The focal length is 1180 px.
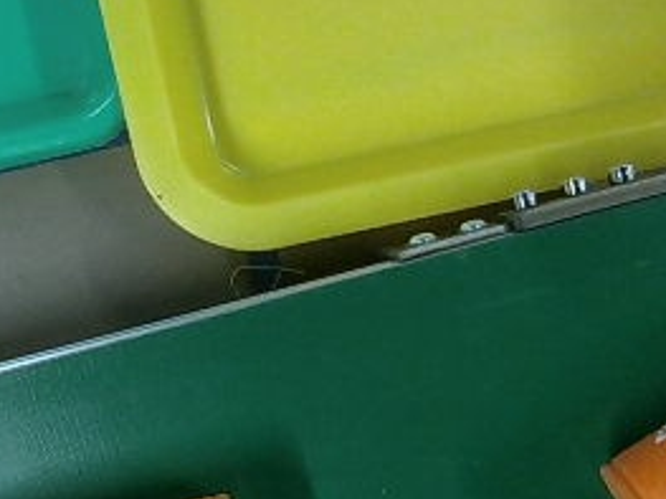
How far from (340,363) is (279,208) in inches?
2.37

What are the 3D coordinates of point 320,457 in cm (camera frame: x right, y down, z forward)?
(-0.4, 6.0, 33.6)

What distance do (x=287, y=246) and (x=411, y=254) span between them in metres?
0.076

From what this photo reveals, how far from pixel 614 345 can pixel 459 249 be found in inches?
2.07

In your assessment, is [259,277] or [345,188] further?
[259,277]

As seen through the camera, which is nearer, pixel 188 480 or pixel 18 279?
pixel 188 480

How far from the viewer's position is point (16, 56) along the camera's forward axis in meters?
0.393

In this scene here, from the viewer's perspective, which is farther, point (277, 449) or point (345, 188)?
point (345, 188)

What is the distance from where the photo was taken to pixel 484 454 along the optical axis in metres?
0.337

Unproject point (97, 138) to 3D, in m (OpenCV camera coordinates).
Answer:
(-0.074, -0.034, 0.372)

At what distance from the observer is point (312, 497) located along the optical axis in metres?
0.336

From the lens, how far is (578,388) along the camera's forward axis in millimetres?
338

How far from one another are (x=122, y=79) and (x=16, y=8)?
5.3cm

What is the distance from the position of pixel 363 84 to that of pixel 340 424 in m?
0.122

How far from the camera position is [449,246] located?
0.335 m

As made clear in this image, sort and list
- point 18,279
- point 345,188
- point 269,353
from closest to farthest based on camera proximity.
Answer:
point 269,353 < point 345,188 < point 18,279

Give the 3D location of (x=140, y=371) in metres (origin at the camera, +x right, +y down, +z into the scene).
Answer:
(-0.055, 0.035, 0.333)

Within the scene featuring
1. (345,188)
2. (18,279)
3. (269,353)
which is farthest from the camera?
(18,279)

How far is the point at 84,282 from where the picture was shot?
398 millimetres

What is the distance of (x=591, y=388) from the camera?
33.8cm

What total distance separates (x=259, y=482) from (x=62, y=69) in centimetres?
15.4

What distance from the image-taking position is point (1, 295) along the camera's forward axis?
39.7 cm

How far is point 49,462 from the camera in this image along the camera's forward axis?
333 millimetres
